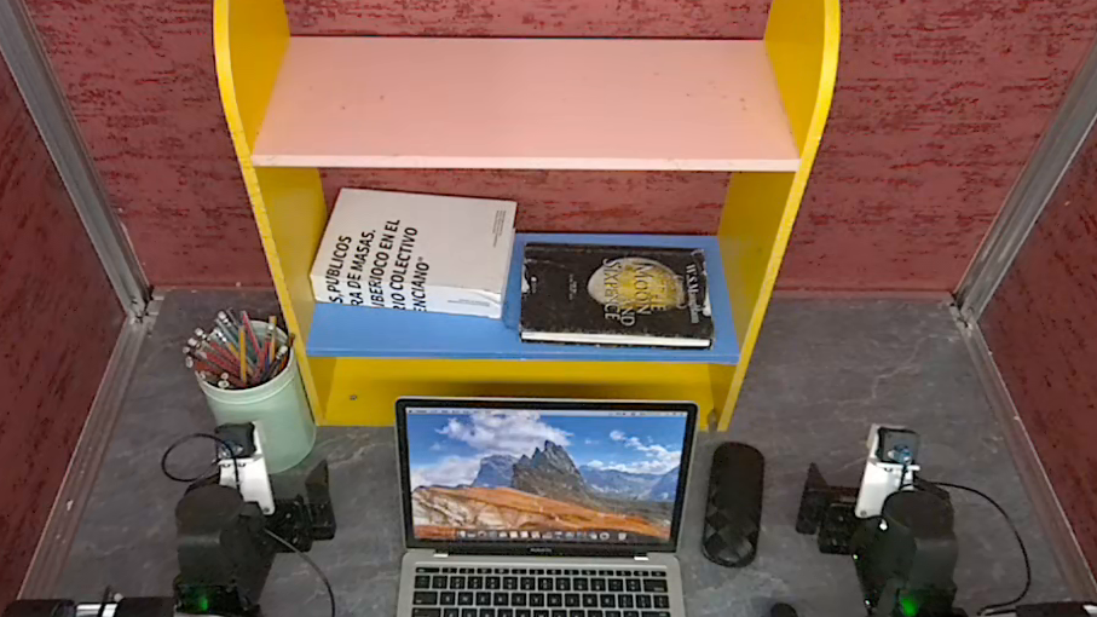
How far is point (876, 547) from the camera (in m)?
0.763
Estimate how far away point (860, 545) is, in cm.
83.1
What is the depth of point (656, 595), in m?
0.941
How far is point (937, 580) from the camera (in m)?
0.729
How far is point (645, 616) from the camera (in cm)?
92.3
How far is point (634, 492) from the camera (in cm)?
92.2
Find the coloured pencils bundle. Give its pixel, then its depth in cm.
(238, 350), 96.7 cm
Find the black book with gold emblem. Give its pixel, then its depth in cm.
(615, 297), 100.9 cm
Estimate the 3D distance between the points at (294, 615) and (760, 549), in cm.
51.3
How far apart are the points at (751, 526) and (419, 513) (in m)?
0.369
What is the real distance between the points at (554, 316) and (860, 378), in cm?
44.1
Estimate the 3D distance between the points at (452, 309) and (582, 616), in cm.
37.1
